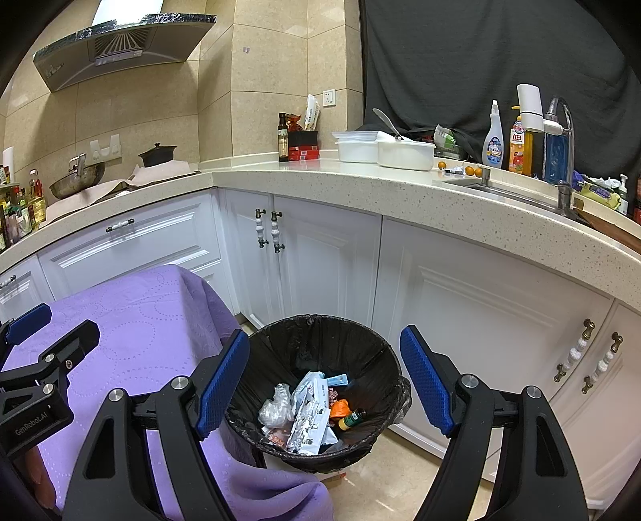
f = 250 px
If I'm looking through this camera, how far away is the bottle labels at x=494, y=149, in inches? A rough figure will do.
The camera is 24 in from the bottle labels at x=494, y=149.
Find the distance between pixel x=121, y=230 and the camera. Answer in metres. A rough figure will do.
0.65 m from the camera.
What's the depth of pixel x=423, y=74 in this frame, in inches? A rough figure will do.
28 in or so.
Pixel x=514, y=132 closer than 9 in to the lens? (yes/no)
No.
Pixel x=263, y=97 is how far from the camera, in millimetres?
924 mm or so.
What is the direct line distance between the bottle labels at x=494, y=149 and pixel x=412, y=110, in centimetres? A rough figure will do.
About 37 cm.
